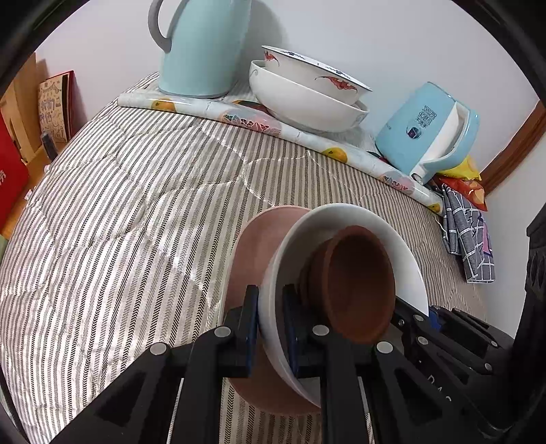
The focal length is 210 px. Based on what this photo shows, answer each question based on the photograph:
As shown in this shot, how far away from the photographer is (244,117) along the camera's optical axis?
0.772ft

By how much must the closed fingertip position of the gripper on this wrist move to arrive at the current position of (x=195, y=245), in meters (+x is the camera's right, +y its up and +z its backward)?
(-0.060, 0.029, -0.033)

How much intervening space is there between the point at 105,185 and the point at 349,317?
9.40 inches

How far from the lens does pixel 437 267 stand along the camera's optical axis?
0.261 m

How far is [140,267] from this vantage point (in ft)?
0.457

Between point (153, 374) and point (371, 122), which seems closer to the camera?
point (153, 374)

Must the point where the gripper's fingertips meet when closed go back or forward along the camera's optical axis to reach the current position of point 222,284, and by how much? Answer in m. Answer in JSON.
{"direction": "forward", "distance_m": 0.025}

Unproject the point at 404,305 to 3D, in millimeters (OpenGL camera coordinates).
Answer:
(92, -46, -116)

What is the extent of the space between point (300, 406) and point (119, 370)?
130 millimetres

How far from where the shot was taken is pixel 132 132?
196 millimetres

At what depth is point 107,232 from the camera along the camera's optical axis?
14.1 centimetres

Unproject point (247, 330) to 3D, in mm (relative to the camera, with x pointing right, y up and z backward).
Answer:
(-9, -37, -78)

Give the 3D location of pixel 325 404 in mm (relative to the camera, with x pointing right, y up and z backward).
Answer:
(16, -50, -46)

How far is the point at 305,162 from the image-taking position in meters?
0.256

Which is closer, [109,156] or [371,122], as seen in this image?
[109,156]

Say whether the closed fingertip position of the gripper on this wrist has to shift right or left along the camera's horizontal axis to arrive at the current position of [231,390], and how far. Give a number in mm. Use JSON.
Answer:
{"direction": "left", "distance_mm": 27}

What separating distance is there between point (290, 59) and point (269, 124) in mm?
93

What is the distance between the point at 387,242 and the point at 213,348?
0.431 ft

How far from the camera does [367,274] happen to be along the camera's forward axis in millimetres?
129

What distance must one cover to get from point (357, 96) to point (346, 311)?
10.87 inches

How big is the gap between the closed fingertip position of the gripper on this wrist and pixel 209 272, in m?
0.054

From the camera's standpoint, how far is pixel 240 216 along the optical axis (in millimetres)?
190

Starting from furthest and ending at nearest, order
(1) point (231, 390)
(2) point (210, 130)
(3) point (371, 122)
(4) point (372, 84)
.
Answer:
1. (3) point (371, 122)
2. (4) point (372, 84)
3. (2) point (210, 130)
4. (1) point (231, 390)

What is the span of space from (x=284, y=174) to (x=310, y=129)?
8.8 cm

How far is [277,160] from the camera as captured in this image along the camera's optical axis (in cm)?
24.1

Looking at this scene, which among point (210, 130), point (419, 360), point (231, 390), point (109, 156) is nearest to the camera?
point (419, 360)

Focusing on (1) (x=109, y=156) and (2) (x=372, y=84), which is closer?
(1) (x=109, y=156)
